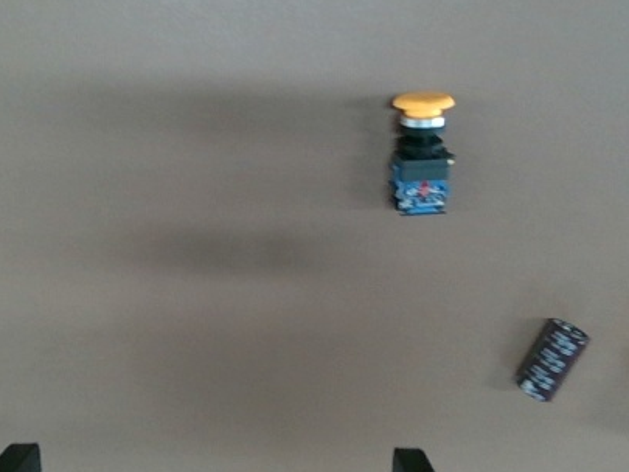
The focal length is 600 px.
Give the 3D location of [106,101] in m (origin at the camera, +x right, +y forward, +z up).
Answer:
(-0.141, 0.398, 0.091)

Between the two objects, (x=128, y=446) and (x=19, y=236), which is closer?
(x=19, y=236)

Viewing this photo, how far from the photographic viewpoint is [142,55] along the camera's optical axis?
0.39 m

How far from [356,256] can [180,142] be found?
0.508ft

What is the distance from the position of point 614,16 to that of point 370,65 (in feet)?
0.55

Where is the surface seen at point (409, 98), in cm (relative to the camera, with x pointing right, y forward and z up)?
(6.2, 40.9, 9.2)

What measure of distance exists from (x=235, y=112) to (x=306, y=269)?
129 millimetres

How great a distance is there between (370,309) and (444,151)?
5.36 inches

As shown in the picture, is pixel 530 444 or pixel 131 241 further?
pixel 530 444

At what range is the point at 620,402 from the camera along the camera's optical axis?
53.4 cm

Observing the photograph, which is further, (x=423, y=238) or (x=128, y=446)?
(x=128, y=446)

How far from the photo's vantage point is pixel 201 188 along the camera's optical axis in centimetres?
42.6

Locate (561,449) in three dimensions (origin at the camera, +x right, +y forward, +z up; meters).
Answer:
(0.217, 0.545, -0.189)

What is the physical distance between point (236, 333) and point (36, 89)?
230 mm

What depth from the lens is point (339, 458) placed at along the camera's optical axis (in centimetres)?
52.3

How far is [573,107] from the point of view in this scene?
1.439 ft

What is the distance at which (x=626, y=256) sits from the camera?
48.5cm

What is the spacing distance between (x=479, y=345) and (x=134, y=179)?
30.1cm

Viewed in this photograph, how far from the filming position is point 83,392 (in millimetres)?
471

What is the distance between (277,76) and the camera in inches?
15.98

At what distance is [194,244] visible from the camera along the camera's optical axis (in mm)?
440

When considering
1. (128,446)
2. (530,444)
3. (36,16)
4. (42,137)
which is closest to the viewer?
(36,16)

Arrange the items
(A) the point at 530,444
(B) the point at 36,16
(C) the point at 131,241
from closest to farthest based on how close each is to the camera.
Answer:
(B) the point at 36,16
(C) the point at 131,241
(A) the point at 530,444
